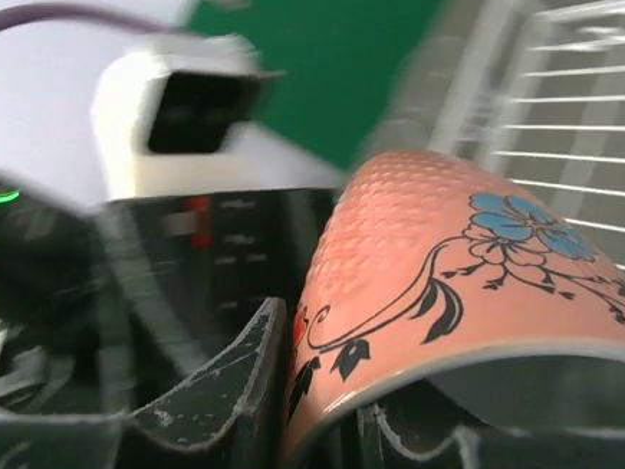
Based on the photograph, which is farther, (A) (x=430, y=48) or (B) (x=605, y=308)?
(A) (x=430, y=48)

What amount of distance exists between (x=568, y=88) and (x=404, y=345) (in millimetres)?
519

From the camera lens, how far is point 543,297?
0.091 meters

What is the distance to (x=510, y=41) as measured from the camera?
613 millimetres

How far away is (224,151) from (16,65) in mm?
533

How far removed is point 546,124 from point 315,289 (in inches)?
18.99

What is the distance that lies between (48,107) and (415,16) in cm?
47.6

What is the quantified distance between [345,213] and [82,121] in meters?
0.648

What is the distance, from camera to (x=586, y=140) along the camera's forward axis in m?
0.490

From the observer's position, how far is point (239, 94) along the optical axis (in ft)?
0.750

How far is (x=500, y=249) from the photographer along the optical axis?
0.105 m

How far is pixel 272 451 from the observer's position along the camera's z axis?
99mm

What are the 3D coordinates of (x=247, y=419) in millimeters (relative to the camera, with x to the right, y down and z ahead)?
(-9, 24, 75)

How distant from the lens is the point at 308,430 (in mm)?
91

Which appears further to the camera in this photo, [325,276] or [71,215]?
[71,215]

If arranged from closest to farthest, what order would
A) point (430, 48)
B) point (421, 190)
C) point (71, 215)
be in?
1. point (421, 190)
2. point (71, 215)
3. point (430, 48)

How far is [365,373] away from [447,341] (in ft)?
0.045

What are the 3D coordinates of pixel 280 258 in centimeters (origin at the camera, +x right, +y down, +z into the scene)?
(-1.2, 0.9, 22.6)

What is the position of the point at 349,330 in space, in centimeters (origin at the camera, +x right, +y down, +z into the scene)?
(0.7, 1.7, 9.9)

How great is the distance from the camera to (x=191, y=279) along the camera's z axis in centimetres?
19.5

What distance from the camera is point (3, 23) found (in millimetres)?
637

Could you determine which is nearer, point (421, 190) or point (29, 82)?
point (421, 190)

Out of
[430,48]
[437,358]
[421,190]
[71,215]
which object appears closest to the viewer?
[437,358]
